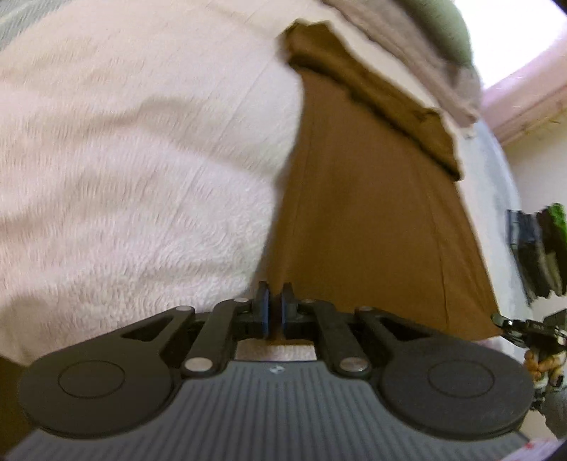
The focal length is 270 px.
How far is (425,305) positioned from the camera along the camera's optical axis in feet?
0.79

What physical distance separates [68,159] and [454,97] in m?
0.89

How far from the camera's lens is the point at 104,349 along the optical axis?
0.06m

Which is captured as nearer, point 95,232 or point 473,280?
point 95,232

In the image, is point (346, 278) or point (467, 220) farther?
point (467, 220)

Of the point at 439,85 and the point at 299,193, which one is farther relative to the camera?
the point at 439,85

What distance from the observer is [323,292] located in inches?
7.06

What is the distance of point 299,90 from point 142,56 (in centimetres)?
16.7

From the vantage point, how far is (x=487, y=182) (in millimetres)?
637

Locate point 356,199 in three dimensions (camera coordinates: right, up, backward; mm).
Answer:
(72, 33, -237)

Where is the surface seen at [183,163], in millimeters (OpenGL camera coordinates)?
(-62, 48, -163)

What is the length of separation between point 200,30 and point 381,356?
324 mm

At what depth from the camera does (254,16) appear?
11.16 inches

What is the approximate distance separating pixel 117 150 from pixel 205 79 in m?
0.11

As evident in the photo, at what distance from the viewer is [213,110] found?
7.53 inches

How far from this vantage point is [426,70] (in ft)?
1.82

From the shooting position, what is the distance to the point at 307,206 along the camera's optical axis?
200mm
